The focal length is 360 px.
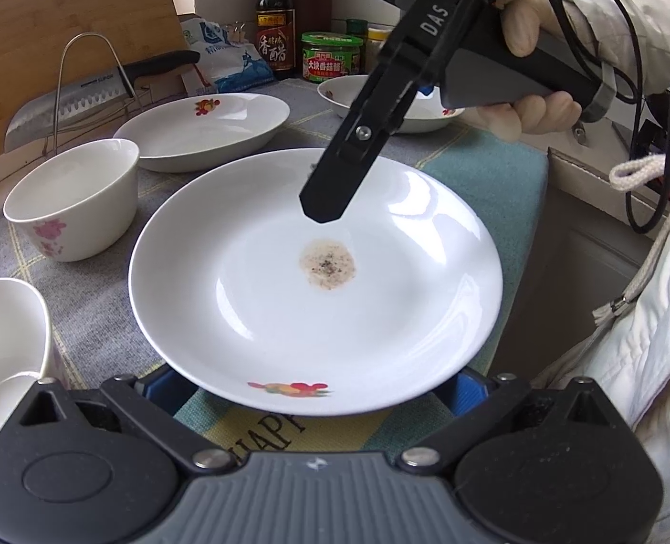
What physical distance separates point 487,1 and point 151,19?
451mm

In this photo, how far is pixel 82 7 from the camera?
0.869 ft

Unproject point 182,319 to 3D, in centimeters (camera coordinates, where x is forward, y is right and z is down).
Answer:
(13.9, -6.4, 2.0)

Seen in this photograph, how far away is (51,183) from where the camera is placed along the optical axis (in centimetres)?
20.7

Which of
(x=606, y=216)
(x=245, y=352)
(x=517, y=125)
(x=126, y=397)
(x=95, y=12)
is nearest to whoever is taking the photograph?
(x=126, y=397)

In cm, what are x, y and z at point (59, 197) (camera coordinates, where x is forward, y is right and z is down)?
(21.5, -21.7, -5.9)

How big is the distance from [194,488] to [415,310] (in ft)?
0.439

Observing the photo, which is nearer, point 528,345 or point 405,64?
point 405,64

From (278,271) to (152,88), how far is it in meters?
0.476

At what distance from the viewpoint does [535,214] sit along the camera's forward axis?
0.890 feet

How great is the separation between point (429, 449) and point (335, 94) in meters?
0.437

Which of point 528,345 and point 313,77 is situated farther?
point 528,345

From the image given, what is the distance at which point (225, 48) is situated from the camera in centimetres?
44.7

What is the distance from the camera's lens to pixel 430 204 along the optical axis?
194 mm

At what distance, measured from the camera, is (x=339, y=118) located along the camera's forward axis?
0.394 metres

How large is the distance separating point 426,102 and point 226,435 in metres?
0.445

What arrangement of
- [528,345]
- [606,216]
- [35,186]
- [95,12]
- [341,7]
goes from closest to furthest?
[35,186] < [95,12] < [606,216] < [341,7] < [528,345]

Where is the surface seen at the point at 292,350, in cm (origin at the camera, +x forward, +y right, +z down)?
(14.9, -1.8, 3.3)

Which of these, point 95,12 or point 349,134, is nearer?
point 349,134

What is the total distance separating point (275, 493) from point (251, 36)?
644 mm

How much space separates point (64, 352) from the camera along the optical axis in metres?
0.150

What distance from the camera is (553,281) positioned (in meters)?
0.564

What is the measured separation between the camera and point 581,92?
0.513 ft
